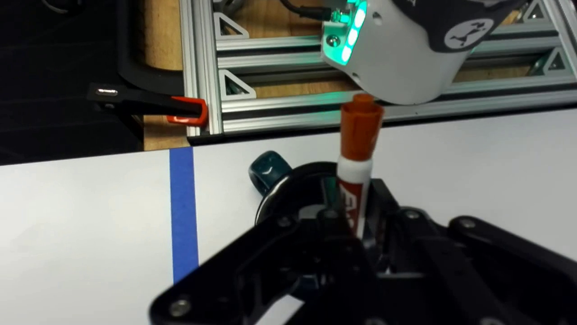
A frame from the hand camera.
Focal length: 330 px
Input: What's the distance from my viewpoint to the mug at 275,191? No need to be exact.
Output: 24 cm.
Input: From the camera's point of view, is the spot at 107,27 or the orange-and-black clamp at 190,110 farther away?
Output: The spot at 107,27.
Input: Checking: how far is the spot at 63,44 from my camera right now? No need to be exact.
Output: 121 cm.
